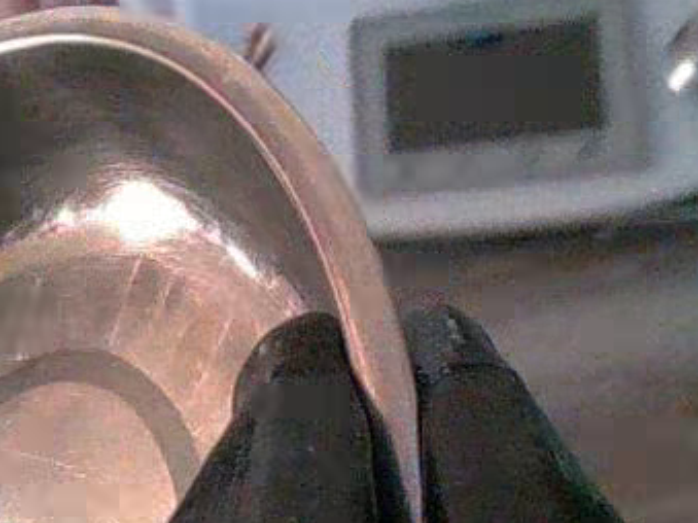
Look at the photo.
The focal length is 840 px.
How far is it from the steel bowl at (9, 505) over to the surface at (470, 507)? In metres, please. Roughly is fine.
0.12

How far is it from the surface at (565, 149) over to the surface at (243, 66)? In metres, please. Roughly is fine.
0.24

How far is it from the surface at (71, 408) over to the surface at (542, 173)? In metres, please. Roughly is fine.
0.23

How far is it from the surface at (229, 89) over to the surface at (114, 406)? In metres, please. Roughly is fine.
0.07

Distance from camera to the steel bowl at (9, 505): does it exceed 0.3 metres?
No

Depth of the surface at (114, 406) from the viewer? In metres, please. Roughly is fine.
0.15

